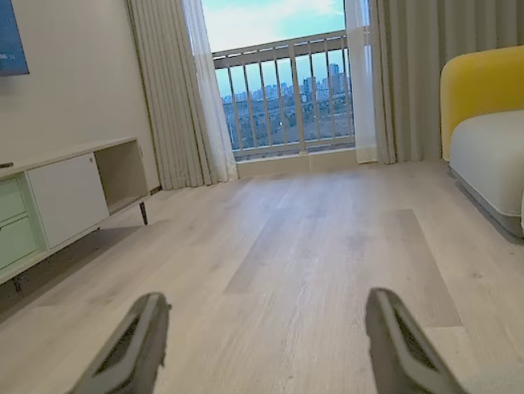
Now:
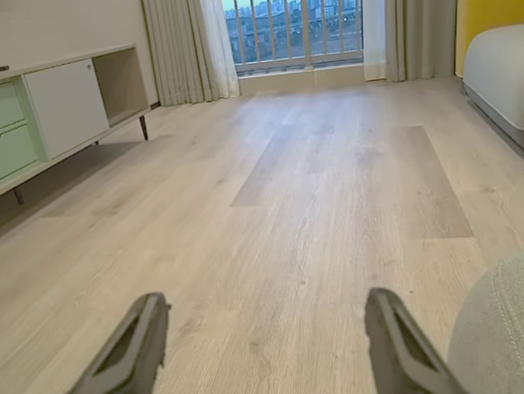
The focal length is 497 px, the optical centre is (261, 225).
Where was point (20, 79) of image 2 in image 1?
[23, 175]
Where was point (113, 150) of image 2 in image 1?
[113, 235]
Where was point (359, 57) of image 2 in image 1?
[351, 142]
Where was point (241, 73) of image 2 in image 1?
[239, 158]
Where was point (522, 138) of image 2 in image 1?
[507, 222]
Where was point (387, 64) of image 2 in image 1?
[377, 148]
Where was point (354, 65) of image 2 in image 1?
[346, 149]
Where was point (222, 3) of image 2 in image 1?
[220, 95]
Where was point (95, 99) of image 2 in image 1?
[95, 189]
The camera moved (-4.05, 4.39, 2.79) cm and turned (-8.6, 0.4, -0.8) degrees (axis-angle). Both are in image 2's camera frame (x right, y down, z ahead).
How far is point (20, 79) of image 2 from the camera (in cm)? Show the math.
Match in image 1: (23, 175)
Lens distortion: small
With the camera's turn undone = (23, 175) rotated by (8.6, -0.4, 0.8) degrees = (13, 94)
Parallax in y = 94 − 79 = 15 px
Pixels from centre = 94 − 225 = -131 px
Depth = (focal length × move down − pixels from centre × move ahead) / parallax = (497 × 4.39 − (-131) × 2.79) / 15 = (2181.83 − (-365.49)) / 15 = 2547.32 / 15 = 169.8 cm
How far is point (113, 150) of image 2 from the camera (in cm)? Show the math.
Match in image 1: (113, 235)
Lens distortion: small
With the camera's turn undone = (113, 235) rotated by (8.6, -0.4, 0.8) degrees = (108, 158)
Parallax in y = 158 − 150 = 8 px, too small to triangulate
Depth ≈ 265.8 cm
